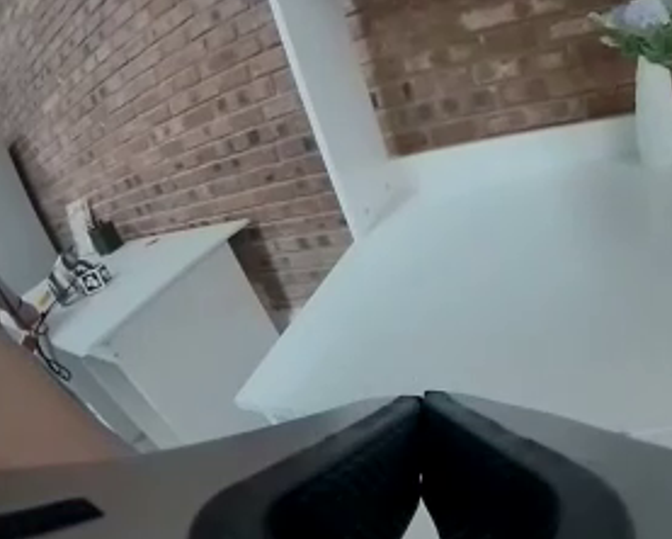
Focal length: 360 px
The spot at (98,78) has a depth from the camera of 116.2 centimetres.
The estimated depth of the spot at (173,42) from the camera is 94.6 centimetres.
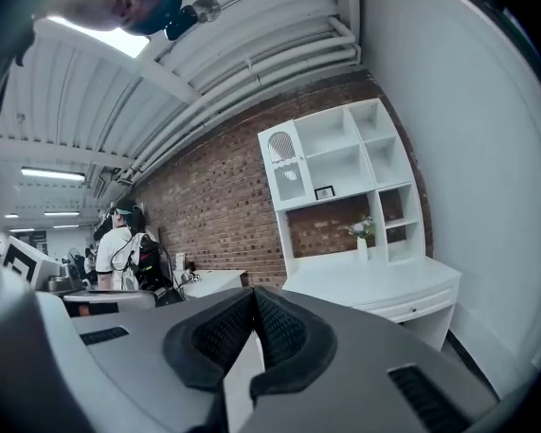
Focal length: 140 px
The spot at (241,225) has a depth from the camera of 146.7 centimetres.
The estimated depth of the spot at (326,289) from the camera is 74.9 centimetres.
